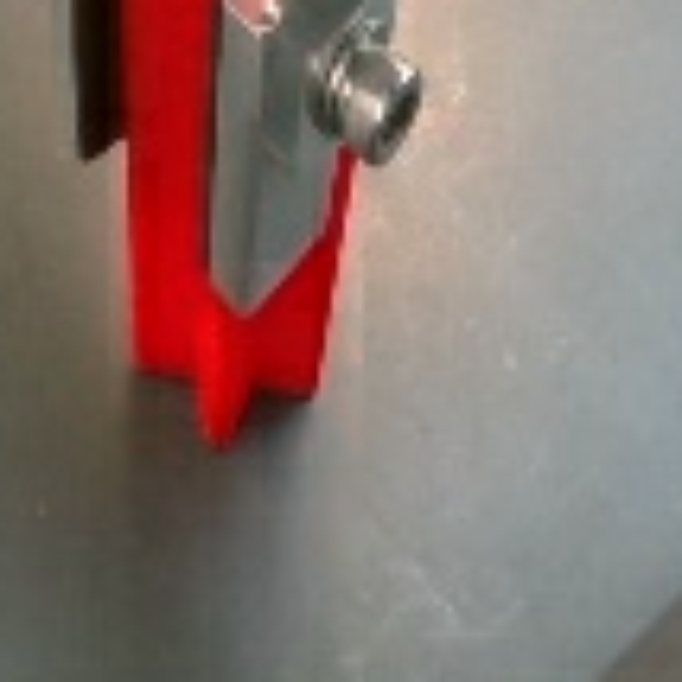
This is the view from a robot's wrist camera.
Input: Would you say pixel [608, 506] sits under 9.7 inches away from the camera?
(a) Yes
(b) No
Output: a
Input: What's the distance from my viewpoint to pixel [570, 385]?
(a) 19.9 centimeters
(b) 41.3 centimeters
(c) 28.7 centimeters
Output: a
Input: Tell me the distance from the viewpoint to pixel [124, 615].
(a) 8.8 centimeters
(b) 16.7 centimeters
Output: b
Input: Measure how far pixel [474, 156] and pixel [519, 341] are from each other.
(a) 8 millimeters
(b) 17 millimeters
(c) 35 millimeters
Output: c
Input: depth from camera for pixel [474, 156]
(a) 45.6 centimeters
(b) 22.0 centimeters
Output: b
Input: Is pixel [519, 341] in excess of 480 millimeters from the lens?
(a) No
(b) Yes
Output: a
